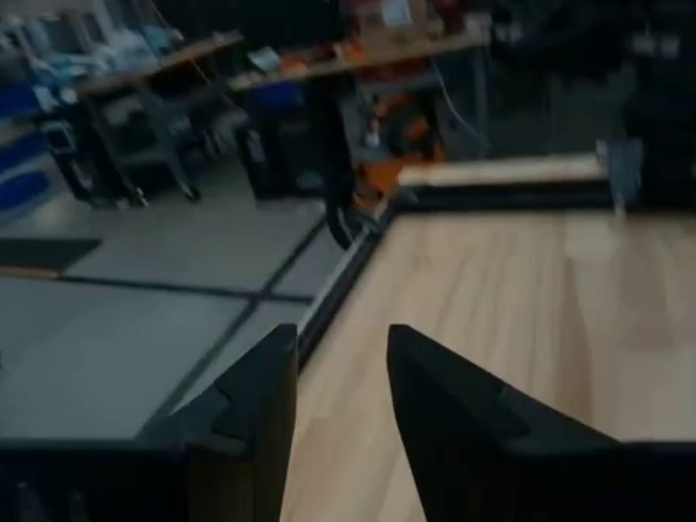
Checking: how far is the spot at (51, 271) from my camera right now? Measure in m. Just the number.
3.060
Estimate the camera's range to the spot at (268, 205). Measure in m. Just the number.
3.195
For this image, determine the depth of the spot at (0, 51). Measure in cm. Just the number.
395.8
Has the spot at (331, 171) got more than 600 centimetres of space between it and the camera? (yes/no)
no
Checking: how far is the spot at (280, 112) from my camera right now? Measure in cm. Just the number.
311.2
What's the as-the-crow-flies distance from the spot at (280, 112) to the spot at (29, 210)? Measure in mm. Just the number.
3089
